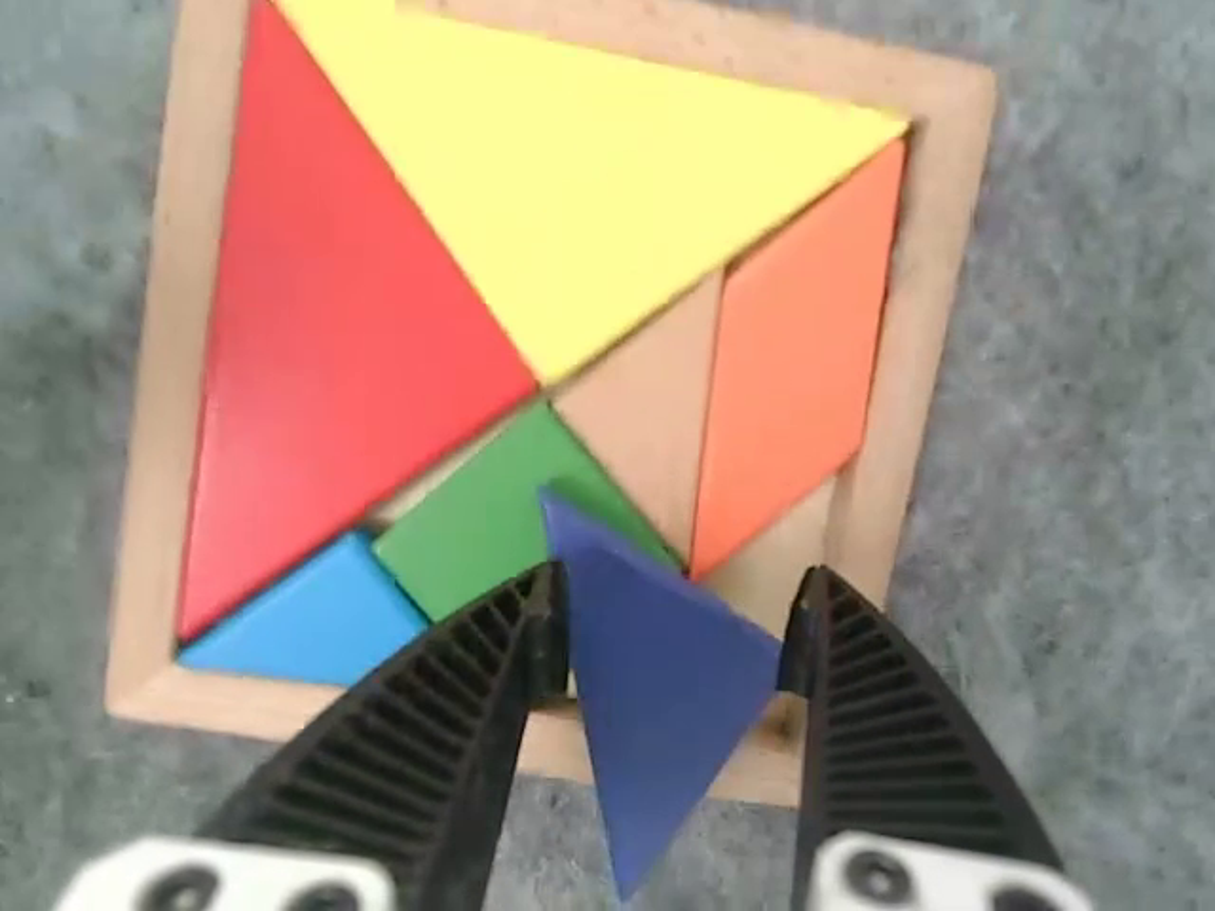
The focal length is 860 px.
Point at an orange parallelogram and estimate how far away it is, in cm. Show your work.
Pixel: (798, 361)
Edges: (714, 347), (874, 370)
Apparent size = √((874 − 714)² + (370 − 347)²) = 162 px
Actual size ≈ 2.6 cm
Distance = focal length × actual size ÷ apparent size = 860 × 2.6 ÷ 162 = 13.8 cm
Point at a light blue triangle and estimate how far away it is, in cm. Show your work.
Pixel: (312, 625)
Edges: (267, 590), (334, 684)
Apparent size = √((334 − 267)² + (684 − 590)²) = 115 px
Actual size ≈ 1.9 cm
Distance = focal length × actual size ÷ apparent size = 860 × 1.9 ÷ 115 = 14.2 cm
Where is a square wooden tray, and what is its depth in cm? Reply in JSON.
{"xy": [948, 285], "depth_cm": 14.1}
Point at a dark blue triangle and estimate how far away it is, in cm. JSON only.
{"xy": [654, 710], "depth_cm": 12.9}
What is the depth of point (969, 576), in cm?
15.5
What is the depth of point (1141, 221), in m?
0.150
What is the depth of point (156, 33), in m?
0.135
